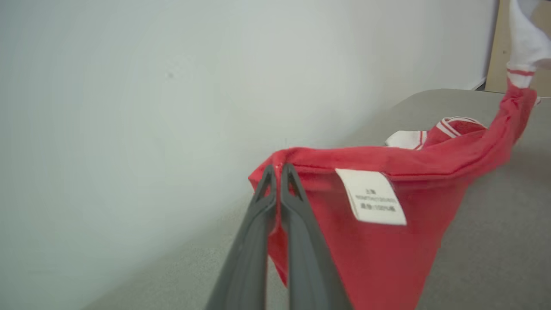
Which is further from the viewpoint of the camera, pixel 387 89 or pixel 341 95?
pixel 387 89

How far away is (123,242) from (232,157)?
10.40 inches

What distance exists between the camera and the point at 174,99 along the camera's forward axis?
381 millimetres

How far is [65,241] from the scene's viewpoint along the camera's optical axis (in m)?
0.350

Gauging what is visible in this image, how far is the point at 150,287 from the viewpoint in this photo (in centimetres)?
28.6

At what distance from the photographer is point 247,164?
0.483 metres

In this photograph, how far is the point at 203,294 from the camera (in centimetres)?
24.7

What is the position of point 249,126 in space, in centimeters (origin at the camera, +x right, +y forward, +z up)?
(-5.2, 46.3, 4.8)

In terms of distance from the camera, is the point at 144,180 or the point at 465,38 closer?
the point at 144,180

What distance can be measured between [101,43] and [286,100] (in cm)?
34.9

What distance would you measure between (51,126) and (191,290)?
1.062 feet

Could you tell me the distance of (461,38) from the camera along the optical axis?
2.593ft

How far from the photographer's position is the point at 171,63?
0.366 meters

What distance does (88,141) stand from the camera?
336 mm

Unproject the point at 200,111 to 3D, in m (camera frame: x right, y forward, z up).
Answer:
(-0.140, 0.408, 0.072)

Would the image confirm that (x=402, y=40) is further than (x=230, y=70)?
Yes

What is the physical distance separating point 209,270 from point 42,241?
31.1 centimetres
